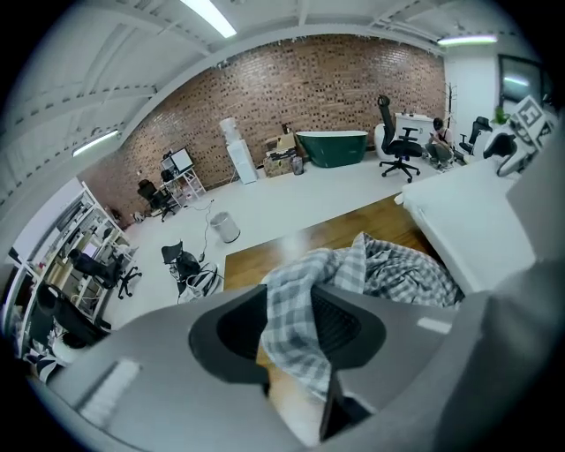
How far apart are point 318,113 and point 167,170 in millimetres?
3248

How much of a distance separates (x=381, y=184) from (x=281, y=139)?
1747 millimetres

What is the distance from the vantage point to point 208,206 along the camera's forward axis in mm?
2358

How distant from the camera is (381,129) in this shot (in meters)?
1.87

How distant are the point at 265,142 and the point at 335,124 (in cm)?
142.0

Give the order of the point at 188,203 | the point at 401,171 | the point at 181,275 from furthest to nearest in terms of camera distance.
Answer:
the point at 188,203 → the point at 401,171 → the point at 181,275

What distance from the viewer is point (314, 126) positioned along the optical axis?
2.23 metres

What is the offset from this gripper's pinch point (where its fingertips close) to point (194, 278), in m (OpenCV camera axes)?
(-0.748, 0.422, 0.831)

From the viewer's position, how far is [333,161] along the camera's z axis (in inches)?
83.42

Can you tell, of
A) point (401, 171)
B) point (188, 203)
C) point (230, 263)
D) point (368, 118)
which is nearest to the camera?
point (230, 263)

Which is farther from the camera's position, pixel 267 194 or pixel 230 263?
pixel 267 194

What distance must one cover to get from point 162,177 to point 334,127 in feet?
12.05

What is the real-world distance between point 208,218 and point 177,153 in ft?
5.49

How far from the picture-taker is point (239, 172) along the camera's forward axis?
2421 mm

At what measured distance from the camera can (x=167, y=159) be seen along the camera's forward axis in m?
2.11

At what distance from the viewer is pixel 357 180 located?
1.75m

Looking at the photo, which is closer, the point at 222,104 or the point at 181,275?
the point at 181,275

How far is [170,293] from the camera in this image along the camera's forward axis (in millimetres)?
1120

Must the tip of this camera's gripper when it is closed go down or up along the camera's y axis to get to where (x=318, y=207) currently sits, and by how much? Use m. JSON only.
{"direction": "up", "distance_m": 0.227}

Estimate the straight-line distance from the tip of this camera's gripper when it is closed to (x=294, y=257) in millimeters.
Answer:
209

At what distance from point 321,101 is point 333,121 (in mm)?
432

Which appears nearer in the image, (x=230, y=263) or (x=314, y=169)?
(x=230, y=263)

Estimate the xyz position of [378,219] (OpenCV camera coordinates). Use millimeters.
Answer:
(265, -6, 328)

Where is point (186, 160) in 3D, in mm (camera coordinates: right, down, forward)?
(-2046, -1299, 2309)

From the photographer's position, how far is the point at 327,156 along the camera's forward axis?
2081mm

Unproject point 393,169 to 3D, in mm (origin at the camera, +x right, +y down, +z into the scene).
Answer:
(1650, -778, 1599)

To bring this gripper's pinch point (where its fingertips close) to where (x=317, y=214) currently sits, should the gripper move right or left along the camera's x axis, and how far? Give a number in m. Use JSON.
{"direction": "right", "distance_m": 0.368}
